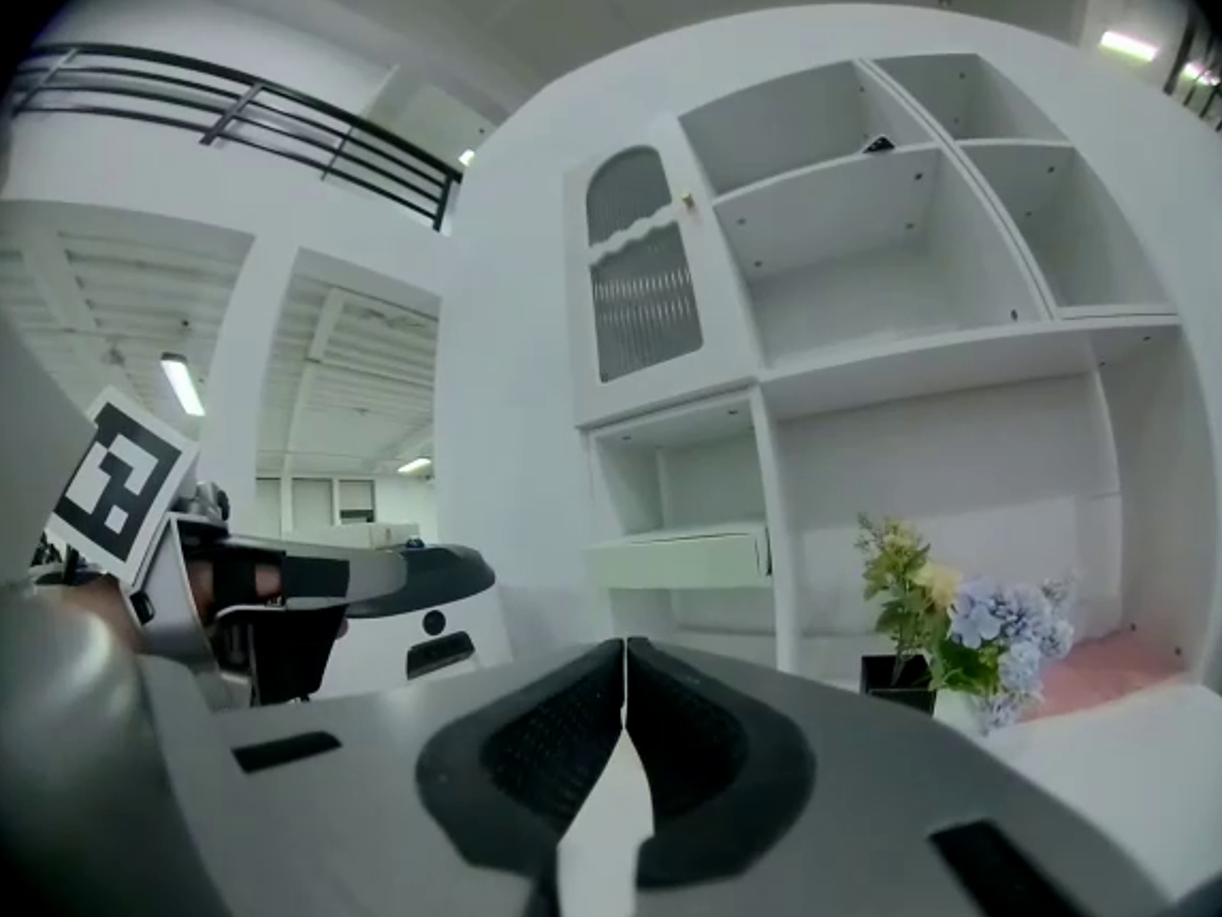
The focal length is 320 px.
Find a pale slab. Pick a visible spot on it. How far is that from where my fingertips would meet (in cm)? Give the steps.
Where the fingertips would meet: pixel (610, 631), depth ~ 10.7 cm
Pale slab: pixel (685, 555), depth ~ 36.4 cm
Forward = object depth - fingertip depth = 36.4 - 10.7 = 25.7 cm
Right of the fingertips ~ 7.1 cm
Down from the fingertips ~ 3.4 cm
Distance = sqrt(forward**2 + right**2 + down**2) = sqrt(25.7**2 + 7.1**2 + 3.4**2) = 26.9 cm
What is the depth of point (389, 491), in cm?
444.8
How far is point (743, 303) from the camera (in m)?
0.42
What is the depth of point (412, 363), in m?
2.21
